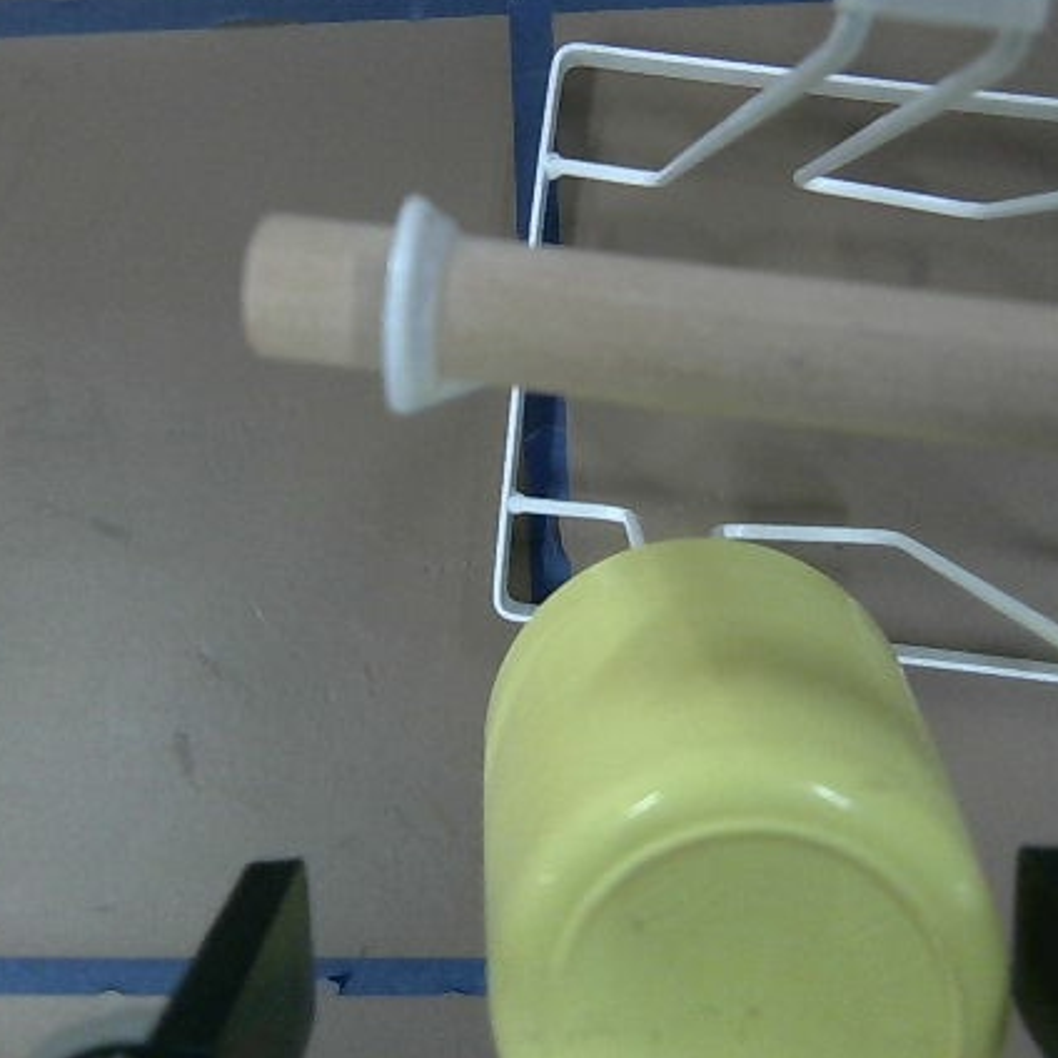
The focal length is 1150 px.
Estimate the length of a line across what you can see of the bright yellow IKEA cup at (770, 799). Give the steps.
Actual span ≈ 5.7 cm
Edges: (487, 799), (951, 799)
Span in pixels = 951 - 487 = 464 px
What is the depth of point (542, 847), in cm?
12.7
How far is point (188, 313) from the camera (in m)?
0.280
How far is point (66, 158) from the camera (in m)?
0.278
